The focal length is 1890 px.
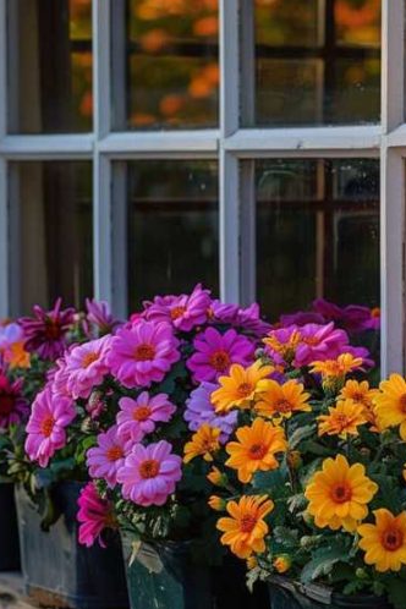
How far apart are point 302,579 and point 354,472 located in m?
0.14

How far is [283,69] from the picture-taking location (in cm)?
260

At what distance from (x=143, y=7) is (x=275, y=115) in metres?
0.42

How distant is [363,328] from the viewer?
2431 mm

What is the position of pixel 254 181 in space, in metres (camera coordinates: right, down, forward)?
(0.07, -0.17, 2.67)

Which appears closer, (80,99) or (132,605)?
(132,605)

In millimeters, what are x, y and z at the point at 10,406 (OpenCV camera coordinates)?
(-279, 148, 2734)

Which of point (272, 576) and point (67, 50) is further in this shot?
point (67, 50)

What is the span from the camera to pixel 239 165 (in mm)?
2687

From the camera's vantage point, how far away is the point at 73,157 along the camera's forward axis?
308 centimetres

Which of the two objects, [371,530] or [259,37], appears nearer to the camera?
[371,530]

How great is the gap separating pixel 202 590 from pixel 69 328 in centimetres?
54

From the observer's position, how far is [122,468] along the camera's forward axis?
229 cm

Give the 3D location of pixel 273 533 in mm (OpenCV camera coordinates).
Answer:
(79, 257, 2118)

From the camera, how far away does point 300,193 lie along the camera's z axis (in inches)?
101

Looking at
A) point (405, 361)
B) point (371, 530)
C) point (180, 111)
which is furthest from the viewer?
point (180, 111)

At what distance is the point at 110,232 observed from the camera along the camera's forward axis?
299 cm

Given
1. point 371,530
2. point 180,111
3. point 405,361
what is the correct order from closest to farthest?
point 371,530
point 405,361
point 180,111

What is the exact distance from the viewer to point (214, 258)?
277cm

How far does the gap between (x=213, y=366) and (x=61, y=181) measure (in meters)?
0.86

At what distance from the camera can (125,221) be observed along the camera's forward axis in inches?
117

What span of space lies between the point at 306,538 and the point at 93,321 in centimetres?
73

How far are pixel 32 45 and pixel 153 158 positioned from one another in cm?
45
